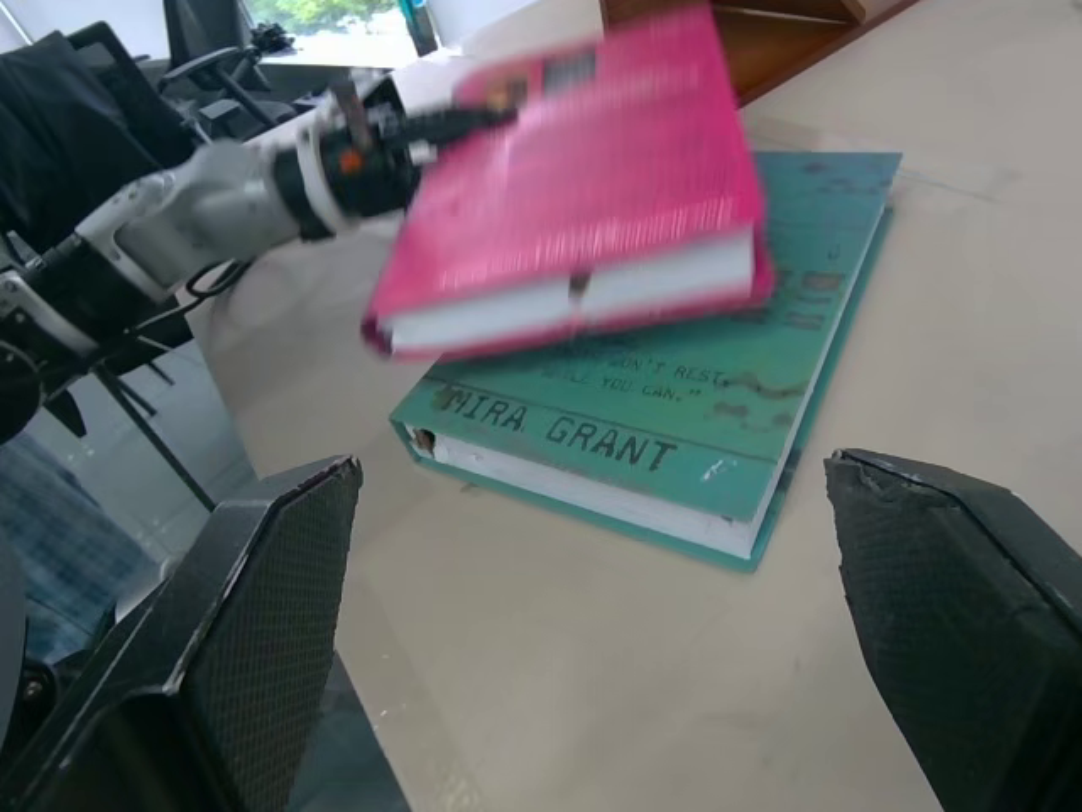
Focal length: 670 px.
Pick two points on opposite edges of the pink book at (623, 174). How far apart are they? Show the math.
Physical size ≈ 15.4 cm
Edges: (409, 213), (747, 152)
Size in the image = √((747 - 409)² + (213 - 152)²) = 343 px
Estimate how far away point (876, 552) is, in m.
0.085
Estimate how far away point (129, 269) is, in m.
0.381
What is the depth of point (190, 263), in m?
0.393
